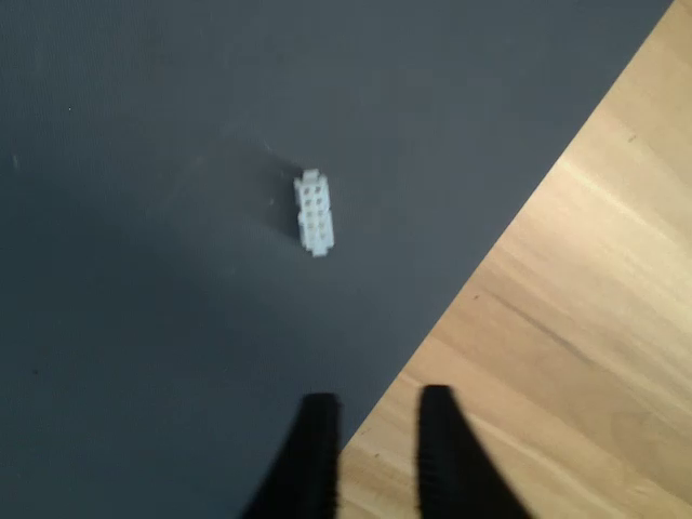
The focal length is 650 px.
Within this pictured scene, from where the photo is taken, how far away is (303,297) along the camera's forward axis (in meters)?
0.26

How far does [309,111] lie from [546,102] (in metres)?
0.09

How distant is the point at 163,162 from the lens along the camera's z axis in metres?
0.24

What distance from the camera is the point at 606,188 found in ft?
0.87

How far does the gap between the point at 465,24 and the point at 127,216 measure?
0.474 ft

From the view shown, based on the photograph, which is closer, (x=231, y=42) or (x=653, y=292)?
(x=231, y=42)

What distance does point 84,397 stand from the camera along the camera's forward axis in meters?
0.26

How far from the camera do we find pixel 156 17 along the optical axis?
0.23 metres

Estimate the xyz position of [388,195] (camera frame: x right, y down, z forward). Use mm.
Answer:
(16, -25, 255)

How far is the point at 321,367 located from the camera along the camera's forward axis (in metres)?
0.27

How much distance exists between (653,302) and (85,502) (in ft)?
0.81

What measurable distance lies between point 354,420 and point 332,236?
8.6 centimetres

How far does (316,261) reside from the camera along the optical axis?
258 millimetres

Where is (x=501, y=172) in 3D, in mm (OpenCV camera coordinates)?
(61, -34, 258)

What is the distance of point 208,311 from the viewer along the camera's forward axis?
10.12 inches

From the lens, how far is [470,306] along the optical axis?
270 mm

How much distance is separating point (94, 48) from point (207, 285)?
0.09m

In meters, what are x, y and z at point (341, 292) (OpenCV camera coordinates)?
(-0.002, 0.013, 0.262)

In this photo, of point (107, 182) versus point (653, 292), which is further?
point (653, 292)

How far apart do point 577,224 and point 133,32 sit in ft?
0.60
